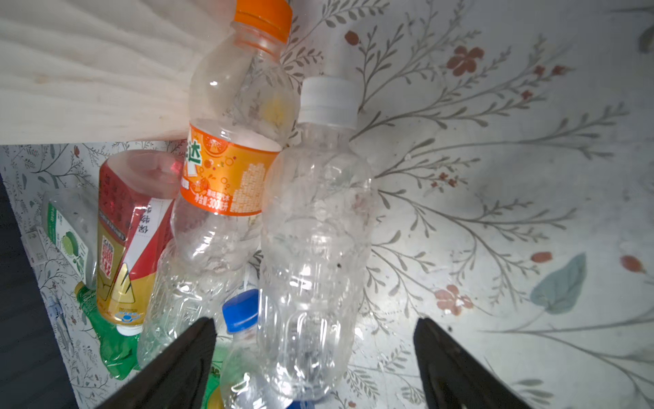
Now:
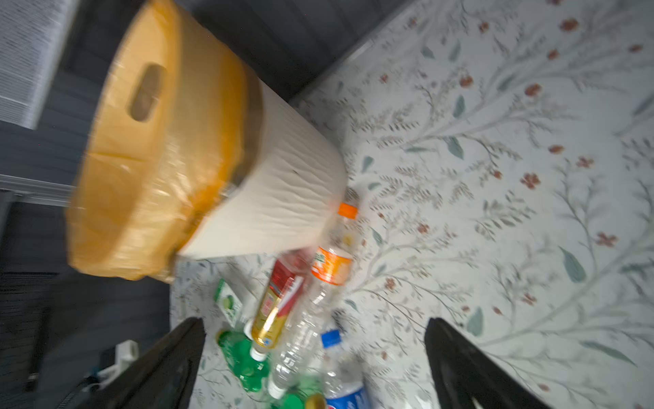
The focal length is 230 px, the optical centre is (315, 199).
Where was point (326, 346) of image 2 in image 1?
[232, 330]
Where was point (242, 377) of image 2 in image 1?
[108, 362]
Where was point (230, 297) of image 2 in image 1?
[71, 235]
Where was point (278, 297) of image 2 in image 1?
[120, 244]
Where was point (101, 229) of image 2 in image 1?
out of view
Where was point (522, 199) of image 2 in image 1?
out of view
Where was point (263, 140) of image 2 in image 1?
out of view
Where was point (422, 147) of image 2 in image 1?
out of view
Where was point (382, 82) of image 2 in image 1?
out of view
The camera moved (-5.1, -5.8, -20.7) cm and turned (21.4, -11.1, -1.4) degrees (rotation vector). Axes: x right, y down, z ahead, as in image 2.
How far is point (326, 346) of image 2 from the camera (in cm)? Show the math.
Match in image 1: (232, 330)
Lens distortion: small, but non-square pixels can throw off triangulation
Estimated depth ≈ 34.0 cm
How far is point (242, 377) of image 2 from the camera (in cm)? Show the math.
Match in image 1: (108, 362)
Lens distortion: small, but non-square pixels can throw off triangulation
Estimated depth ≈ 41.5 cm
